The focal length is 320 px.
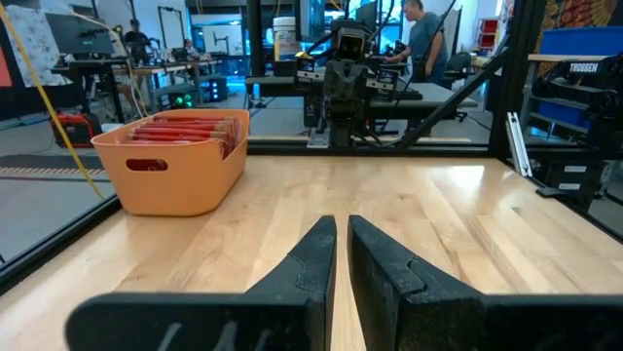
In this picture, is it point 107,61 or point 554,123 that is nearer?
point 554,123

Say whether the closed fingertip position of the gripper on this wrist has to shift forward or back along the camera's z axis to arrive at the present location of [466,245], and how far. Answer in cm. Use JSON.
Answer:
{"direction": "forward", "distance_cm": 29.3}

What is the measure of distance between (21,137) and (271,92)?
476.2 cm

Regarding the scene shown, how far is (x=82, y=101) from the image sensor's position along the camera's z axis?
3792 millimetres

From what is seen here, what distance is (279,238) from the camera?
427 millimetres

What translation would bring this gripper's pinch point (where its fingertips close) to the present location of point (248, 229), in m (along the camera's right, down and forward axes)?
(-0.103, 0.053, 0.340)

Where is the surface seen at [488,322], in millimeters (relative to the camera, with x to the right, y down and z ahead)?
(20, 16, 36)

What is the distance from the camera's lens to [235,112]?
65.7 centimetres

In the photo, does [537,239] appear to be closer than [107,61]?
Yes

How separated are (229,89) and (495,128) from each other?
524.4 cm

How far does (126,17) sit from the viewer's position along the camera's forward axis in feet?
14.56

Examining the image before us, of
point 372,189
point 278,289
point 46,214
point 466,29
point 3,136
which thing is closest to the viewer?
point 278,289

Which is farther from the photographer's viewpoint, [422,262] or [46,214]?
[46,214]

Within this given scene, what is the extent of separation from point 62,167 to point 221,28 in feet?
10.34

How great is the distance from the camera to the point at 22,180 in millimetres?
2746

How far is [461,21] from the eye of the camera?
16.927 ft

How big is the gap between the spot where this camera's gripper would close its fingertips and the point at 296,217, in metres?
0.37

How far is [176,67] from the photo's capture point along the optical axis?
181.38 inches

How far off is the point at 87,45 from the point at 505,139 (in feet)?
14.92

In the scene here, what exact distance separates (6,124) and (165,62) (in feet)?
8.86

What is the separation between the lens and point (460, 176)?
0.62 meters

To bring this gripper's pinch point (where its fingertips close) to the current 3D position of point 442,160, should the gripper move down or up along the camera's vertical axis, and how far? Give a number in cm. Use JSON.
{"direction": "up", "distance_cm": 6.0}

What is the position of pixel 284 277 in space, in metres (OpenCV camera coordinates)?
(-0.006, 0.020, 0.064)

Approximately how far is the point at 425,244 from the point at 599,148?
615 mm

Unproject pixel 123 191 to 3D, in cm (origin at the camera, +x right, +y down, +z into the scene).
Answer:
(-28.0, 1.9, 45.9)

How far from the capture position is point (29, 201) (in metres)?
2.38

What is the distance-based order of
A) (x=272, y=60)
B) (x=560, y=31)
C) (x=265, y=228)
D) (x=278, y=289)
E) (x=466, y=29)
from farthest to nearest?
1. (x=466, y=29)
2. (x=560, y=31)
3. (x=272, y=60)
4. (x=265, y=228)
5. (x=278, y=289)
